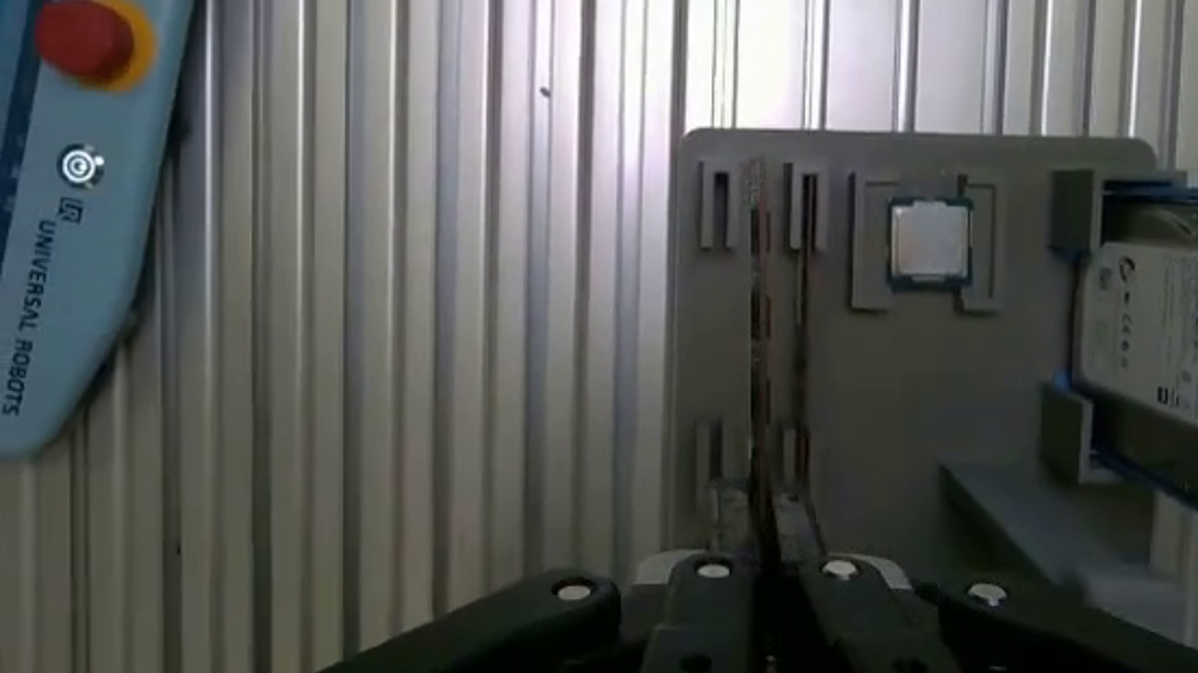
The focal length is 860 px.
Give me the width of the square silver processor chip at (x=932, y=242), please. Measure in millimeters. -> About 33 mm.
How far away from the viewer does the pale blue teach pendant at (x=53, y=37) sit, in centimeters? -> It's 30.9 cm away.
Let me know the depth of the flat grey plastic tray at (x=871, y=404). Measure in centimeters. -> That's 36.6 cm.
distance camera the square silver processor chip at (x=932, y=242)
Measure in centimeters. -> It's 35.3 cm away.
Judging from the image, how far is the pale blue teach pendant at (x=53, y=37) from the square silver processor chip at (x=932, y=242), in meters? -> I get 0.342 m.
